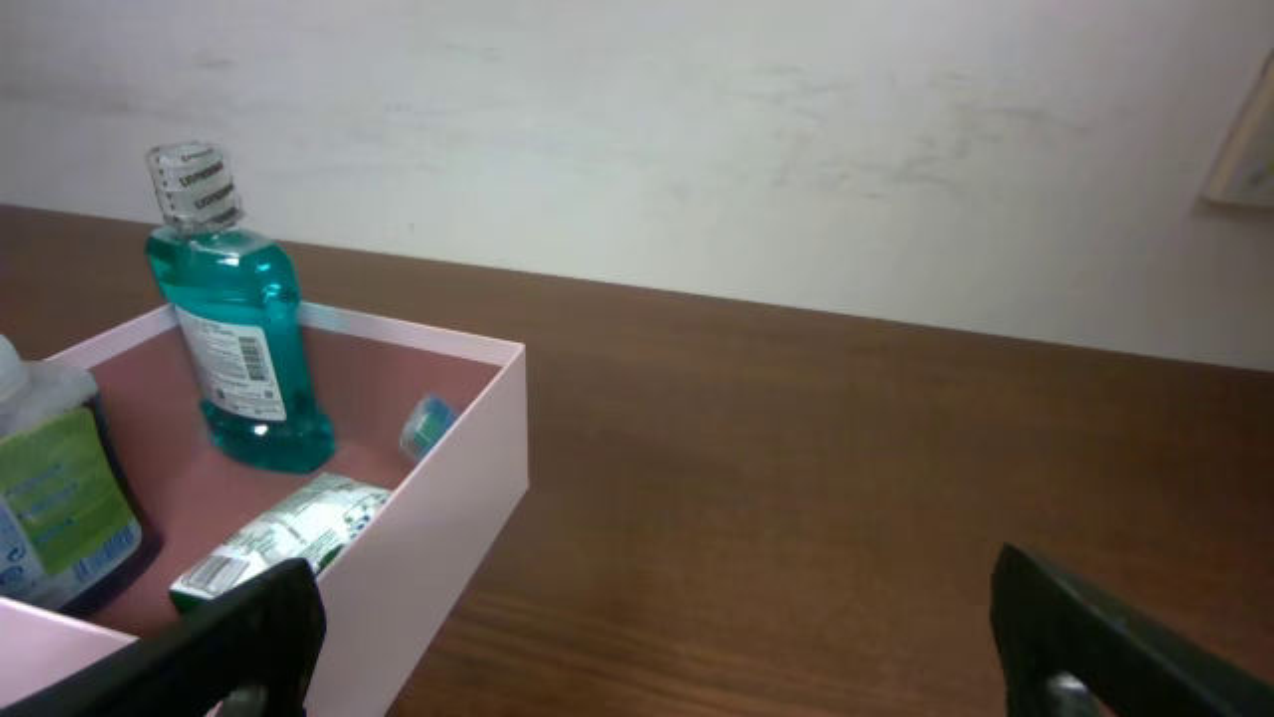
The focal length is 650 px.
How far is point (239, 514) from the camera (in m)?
0.332
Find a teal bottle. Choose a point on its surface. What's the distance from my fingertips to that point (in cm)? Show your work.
Where the fingertips would meet: at (629, 593), depth ≈ 9.5 cm
Teal bottle: at (223, 269), depth ≈ 29.9 cm
Forward = object depth - fingertip depth = 29.9 - 9.5 = 20.4 cm
Right of the fingertips ≈ -19.0 cm
Down from the fingertips ≈ -7.5 cm
Distance = √(forward² + right² + down²) = √(20.4² + (-19.0)² + (-7.5)²) = 28.9 cm
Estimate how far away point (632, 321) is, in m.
0.570
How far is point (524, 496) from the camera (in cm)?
36.3
